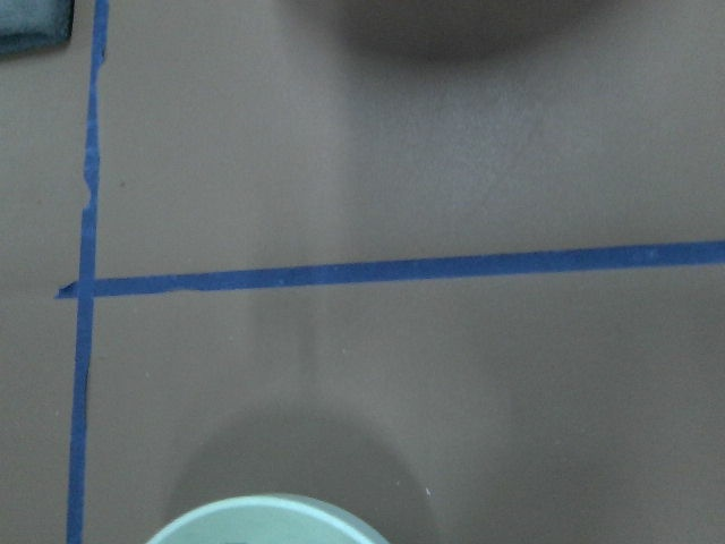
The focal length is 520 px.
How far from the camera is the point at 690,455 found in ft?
0.716

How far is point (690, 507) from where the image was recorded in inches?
8.49

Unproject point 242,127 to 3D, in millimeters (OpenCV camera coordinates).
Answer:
(-64, -76, 279)

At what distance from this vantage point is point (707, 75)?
9.23 inches

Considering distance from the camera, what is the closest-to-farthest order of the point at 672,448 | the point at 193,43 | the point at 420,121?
the point at 672,448 → the point at 420,121 → the point at 193,43

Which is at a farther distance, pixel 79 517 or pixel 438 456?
pixel 79 517

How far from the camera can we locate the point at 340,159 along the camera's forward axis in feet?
0.872

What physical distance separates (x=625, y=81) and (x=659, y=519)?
0.193 metres

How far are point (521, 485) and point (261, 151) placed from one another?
205 mm

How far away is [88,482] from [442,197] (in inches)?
9.23

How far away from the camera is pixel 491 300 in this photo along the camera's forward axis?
242mm

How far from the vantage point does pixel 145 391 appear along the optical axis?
0.273 m

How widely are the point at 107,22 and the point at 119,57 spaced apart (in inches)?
1.00

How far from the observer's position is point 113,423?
0.903 feet

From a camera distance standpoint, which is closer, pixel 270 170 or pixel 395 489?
pixel 395 489

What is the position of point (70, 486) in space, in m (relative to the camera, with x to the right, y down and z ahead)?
(-0.155, 0.115, 0.276)

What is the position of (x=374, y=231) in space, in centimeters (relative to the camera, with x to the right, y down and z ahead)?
(0.5, -1.9, 25.7)

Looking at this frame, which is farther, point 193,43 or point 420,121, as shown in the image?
point 193,43

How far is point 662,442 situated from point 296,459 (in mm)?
163

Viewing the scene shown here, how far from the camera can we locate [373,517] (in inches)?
9.49

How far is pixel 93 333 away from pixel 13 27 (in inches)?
7.33

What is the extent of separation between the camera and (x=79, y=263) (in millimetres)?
291

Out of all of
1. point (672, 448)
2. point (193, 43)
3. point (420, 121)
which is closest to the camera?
point (672, 448)
